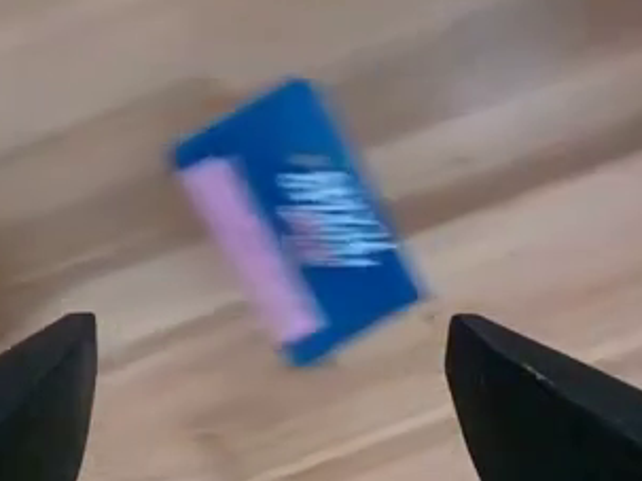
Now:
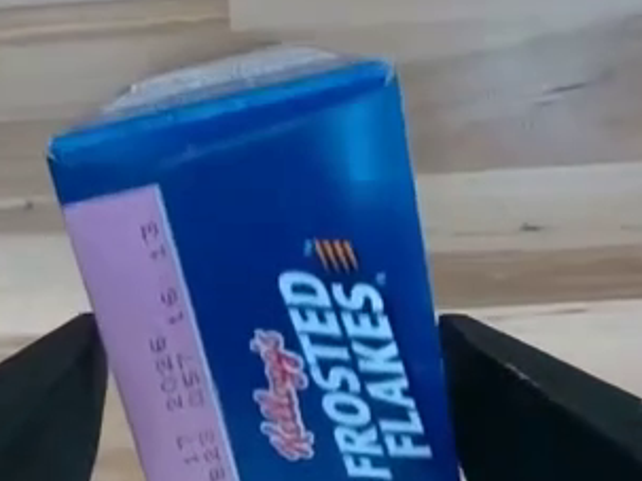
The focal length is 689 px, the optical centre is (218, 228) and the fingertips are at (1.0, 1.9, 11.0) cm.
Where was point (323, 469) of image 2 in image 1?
[346, 269]
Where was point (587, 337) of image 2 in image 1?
[522, 225]
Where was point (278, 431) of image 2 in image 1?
[311, 253]
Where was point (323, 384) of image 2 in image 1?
[333, 224]
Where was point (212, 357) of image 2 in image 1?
[274, 226]
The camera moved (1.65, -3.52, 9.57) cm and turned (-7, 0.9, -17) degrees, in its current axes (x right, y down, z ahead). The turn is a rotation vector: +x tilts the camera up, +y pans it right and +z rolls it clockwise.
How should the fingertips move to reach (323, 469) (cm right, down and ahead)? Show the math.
In image 1: (346, 269)
Lens distortion: small
Corrected for the turn = (346, 269) rotated by (7, -0.9, 17) degrees = (330, 220)
Shift in y = 220 - 469 = -249 px
Pixels from centre = 220 - 228 = -8 px
Depth = (focal length · move down - pixels from centre · move ahead) / shift = (689 · (-3.52) - (-8) · 9.57) / (-249) = (-2425.28 - (-76.56)) / (-249) = -2348.72 / (-249) = 9.4 cm
Right of the camera = (x - centre x) · depth / focal length = (323 - 218) · 9.4 / 689 = 1.4 cm
Down from the camera = (y - centre y) · depth / focal length = (469 - 228) · 9.4 / 689 = 3.3 cm
Offset = (right, down, depth) - fingertips = (1.4, 3.3, 9.4) - (1.0, 1.9, 11.0) = (0.4, 1.4, -1.6) cm
If I closed now, would that point be between the fingertips? yes
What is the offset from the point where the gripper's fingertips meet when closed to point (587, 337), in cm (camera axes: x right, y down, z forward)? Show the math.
In image 1: (522, 225)
Lens distortion: small
Corrected for the turn = (522, 225) rotated by (7, -0.9, 17) degrees = (509, 229)
Shift in y = 229 - 337 = -108 px
Pixels from centre = 229 - 228 = 1 px
Depth = (focal length · move down - pixels from centre · move ahead) / shift = (689 · (-3.52) - 1 · 9.57) / (-108) = (-2425.28 - 9.57) / (-108) = -2434.85 / (-108) = 22.5 cm
Right of the camera = (x - centre x) · depth / focal length = (587 - 218) · 22.5 / 689 = 12.1 cm
Down from the camera = (y - centre y) · depth / focal length = (337 - 228) · 22.5 / 689 = 3.6 cm
Offset = (right, down, depth) - fingertips = (12.1, 3.6, 22.5) - (1.0, 1.9, 11.0) = (11.1, 1.7, 11.5) cm
If I closed now, would that point be between the fingertips? no
